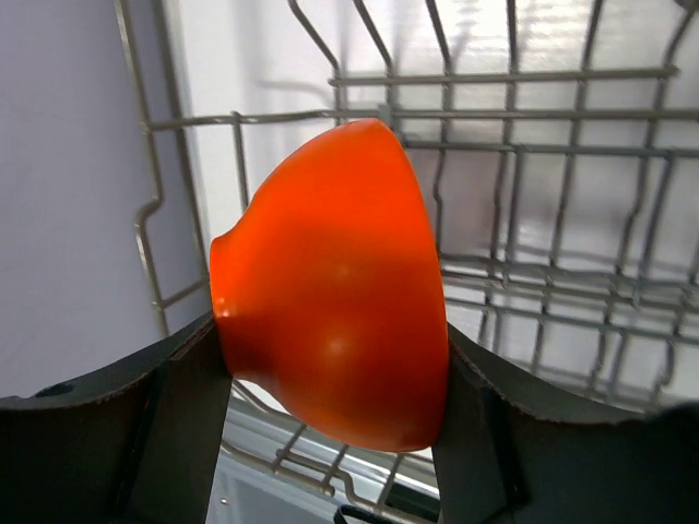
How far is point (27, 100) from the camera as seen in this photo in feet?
0.766

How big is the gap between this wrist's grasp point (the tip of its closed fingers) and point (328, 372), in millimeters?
49

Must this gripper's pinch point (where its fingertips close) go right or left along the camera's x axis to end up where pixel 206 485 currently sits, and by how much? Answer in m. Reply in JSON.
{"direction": "left", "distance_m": 0.032}

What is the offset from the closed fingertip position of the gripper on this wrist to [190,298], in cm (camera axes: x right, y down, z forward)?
(-12.2, 1.0, 19.7)

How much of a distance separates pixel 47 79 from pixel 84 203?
0.074 meters

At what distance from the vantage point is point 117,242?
298 mm

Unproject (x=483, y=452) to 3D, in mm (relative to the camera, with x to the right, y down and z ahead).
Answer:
(25, 35, 80)

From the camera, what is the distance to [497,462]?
0.072 m

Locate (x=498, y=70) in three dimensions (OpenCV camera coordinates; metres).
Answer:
(0.068, -0.088, 0.193)

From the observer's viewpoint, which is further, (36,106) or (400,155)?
(36,106)

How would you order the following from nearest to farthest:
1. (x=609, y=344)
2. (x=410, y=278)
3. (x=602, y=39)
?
(x=410, y=278)
(x=602, y=39)
(x=609, y=344)

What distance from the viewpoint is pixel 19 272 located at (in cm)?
24.7

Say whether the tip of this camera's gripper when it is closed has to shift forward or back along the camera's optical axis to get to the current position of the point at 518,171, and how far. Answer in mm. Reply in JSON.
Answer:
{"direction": "forward", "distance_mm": 55}

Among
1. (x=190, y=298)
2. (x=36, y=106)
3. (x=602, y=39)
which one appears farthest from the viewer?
(x=190, y=298)

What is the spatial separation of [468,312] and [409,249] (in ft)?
0.508

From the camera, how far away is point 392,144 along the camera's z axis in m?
0.113

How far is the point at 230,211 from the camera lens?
0.298 metres

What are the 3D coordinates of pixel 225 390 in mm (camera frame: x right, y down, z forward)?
(-37, 38, 130)

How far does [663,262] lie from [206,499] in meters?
0.207

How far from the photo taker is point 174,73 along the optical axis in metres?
0.274

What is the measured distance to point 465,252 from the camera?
0.756ft

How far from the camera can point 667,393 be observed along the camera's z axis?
8.38 inches

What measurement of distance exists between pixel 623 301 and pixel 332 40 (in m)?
0.195

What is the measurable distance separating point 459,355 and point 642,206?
0.471 feet

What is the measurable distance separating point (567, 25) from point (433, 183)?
0.088 m

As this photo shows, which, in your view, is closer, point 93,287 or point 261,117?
point 261,117

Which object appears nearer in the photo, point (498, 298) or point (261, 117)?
point (498, 298)
